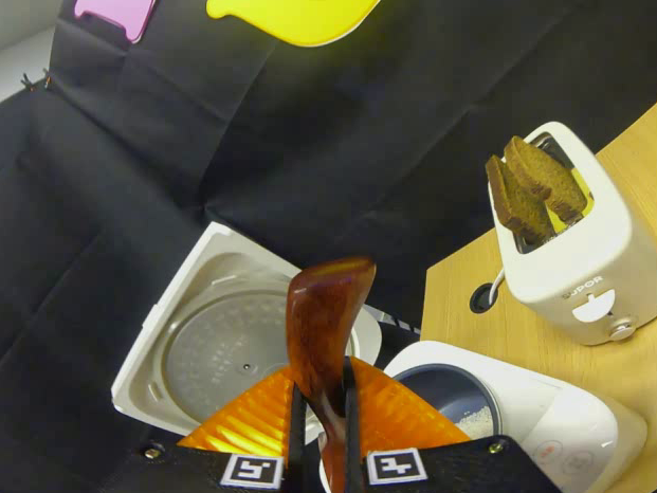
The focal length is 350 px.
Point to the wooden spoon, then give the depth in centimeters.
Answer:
[324,328], 10.0 centimeters

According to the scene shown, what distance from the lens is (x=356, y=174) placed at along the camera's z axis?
0.650 m

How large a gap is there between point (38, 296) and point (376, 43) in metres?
0.940

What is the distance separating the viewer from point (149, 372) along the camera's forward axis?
0.238 meters

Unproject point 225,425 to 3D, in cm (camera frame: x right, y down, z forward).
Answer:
(-3.1, 6.4, 8.8)

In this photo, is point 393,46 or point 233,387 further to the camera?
point 393,46

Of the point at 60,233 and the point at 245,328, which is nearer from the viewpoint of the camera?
the point at 245,328

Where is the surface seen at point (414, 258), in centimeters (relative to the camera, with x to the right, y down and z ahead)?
(19.9, 3.4, 76.9)

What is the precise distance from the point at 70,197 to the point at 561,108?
114.5 centimetres

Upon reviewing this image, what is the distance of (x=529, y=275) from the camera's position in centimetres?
25.4

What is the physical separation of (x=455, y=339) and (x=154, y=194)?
0.814 m

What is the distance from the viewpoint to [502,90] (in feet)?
1.498

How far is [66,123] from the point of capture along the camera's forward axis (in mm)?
705

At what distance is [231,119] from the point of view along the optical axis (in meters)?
0.622

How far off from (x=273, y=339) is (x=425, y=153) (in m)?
0.470

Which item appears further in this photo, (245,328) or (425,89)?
(425,89)

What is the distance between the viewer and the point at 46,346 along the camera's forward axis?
55.2 centimetres

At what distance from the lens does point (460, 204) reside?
64.2 cm
